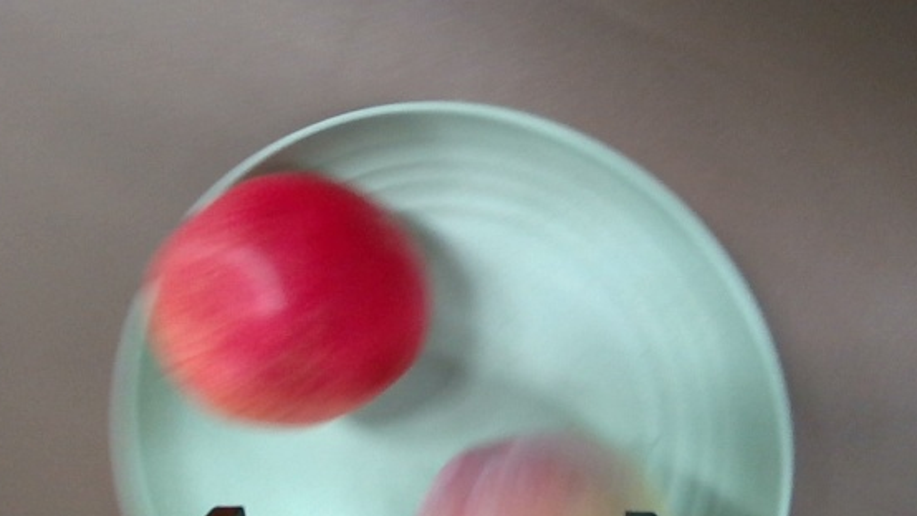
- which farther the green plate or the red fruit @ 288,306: green plate
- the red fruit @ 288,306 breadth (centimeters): 7.8
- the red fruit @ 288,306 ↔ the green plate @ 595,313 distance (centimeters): 10.5
